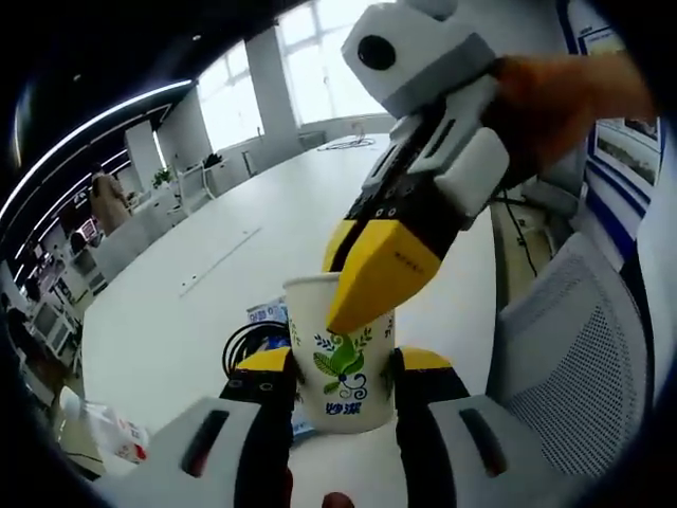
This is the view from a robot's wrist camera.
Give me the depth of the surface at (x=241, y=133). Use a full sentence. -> The surface at (x=241, y=133) sits 124.4 inches from the camera.
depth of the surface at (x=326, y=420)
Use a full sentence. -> From where the picture was taken, the surface at (x=326, y=420) is about 3.5 inches away.
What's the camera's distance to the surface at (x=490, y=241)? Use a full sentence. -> In camera coordinates, the surface at (x=490, y=241) has a depth of 14.5 inches.
